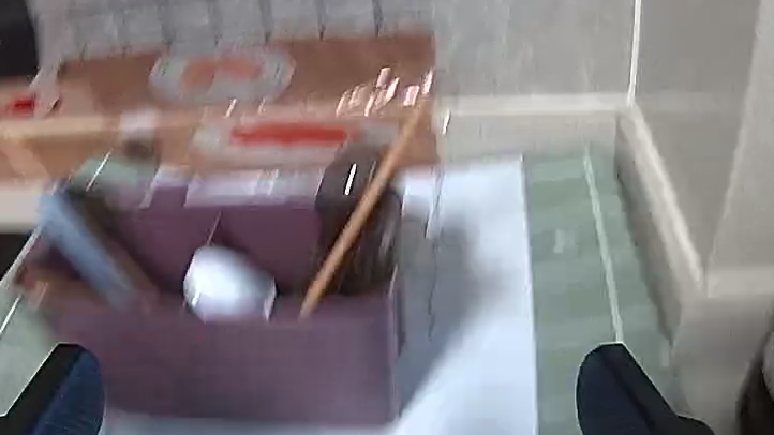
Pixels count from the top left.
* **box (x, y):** (237, 353)
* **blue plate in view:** false
